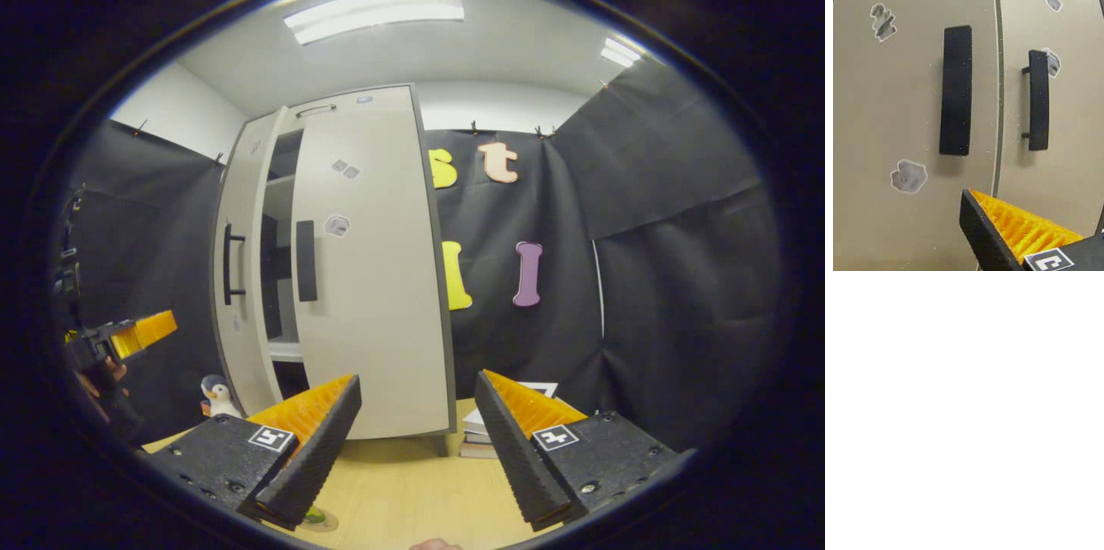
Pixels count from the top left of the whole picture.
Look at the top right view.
Depth to point (x=952, y=102), please. Measure in centimeters. 30.0 centimeters.
Depth to point (x=937, y=104), please. Measure in centimeters. 31.2 centimeters.
Depth to point (x=857, y=114), please. Measure in centimeters. 32.1 centimeters.
Depth to point (x=868, y=210), please. Measure in centimeters. 31.7 centimeters.
